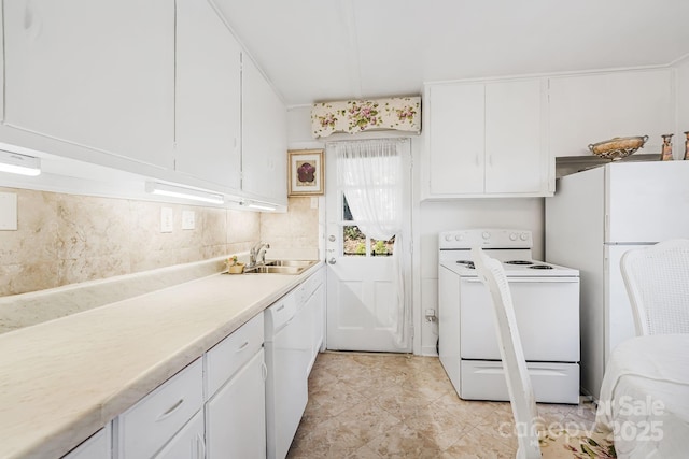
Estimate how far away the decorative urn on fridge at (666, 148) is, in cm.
204.5
